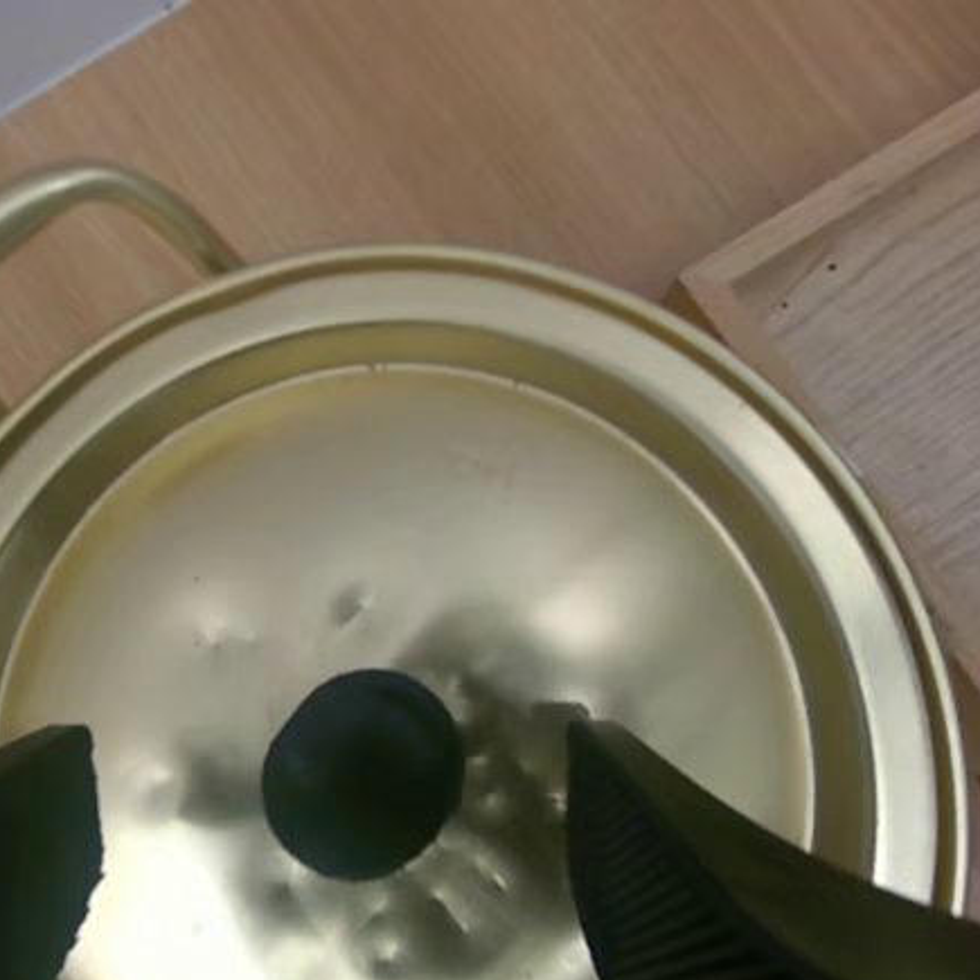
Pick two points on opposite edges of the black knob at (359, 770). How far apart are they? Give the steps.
True size ≈ 2.5 cm
Edge pixels: (296, 707), (432, 843)
Size in pixels = √((432 - 296)² + (843 - 707)²) = 192 px
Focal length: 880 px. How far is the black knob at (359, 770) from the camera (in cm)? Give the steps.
Depth = focal length × true size / size in pixels = 880 × 2.5 / 192 = 11.5 cm
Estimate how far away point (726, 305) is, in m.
0.194
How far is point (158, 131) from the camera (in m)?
0.237
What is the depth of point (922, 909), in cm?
6.7
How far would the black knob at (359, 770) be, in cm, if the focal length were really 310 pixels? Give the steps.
Depth = focal length × true size / size in pixels = 310 × 2.5 / 192 = 4.0 cm
